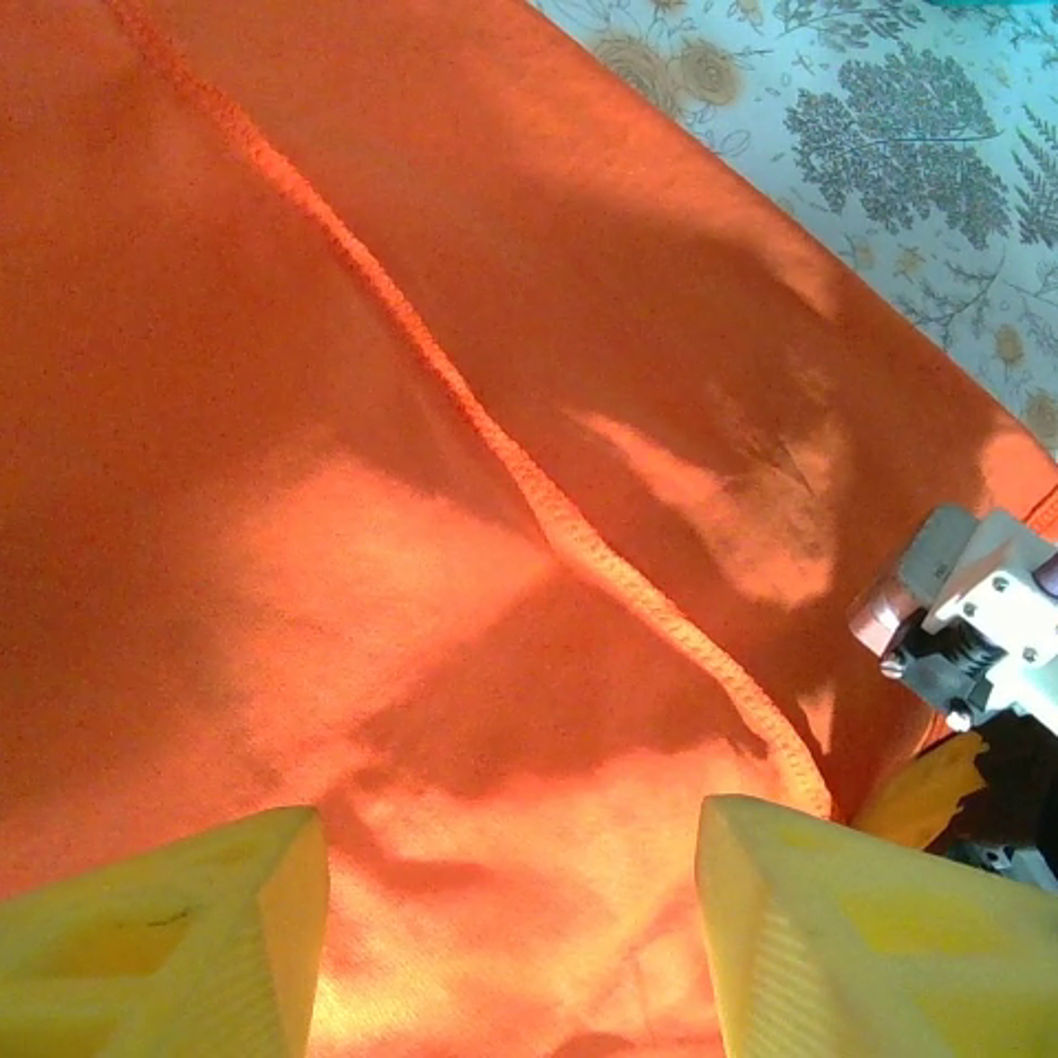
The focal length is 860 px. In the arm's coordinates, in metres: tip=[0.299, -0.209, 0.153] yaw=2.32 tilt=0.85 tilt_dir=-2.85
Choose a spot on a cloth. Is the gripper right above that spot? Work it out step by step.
Cloth: pixel (309, 406)
Spot straight below the gripper: (295, 818)
Gap right in the image: about -0.002 m
Gap up in the image: about 0.095 m
Image right, in the arm's axes = (cos(yaw), sin(yaw)) = (cos(2.32), sin(2.32)) = (-0.681, 0.732)
Image up, in the arm's axes = (-sin(yaw), cos(yaw)) = (-0.732, -0.681)
Move = gap right * image right + gap up * image up = -0.002 * (-0.681, 0.732) + 0.095 * (-0.732, -0.681) = (-0.068, -0.066) m
Goal = tip + move = (0.299, -0.209) + (-0.068, -0.066) = (0.231, -0.275) m
Length of the move = sqrt((-0.068)^2 + (-0.066)^2) = 0.095 m
Lined up (within 0.02 m)? 0.095 >= 0.02, so no
